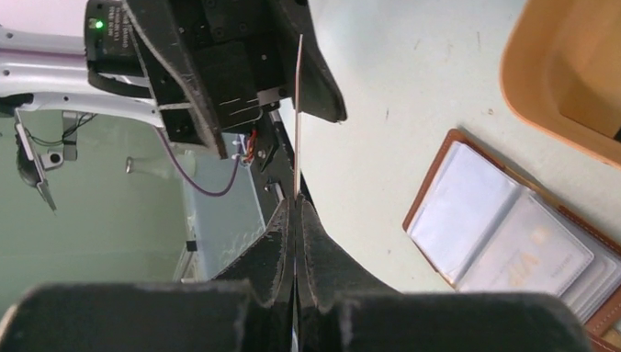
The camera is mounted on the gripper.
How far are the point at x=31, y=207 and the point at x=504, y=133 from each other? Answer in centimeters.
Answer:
Around 163.9cm.
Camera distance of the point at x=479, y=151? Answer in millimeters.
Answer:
About 297mm from the camera.
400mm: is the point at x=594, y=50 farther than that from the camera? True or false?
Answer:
False.
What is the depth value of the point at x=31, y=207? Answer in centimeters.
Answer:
Maybe 142.5cm.
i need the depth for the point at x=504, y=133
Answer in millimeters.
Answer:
284mm, roughly.
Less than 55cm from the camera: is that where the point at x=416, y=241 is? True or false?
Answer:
True.
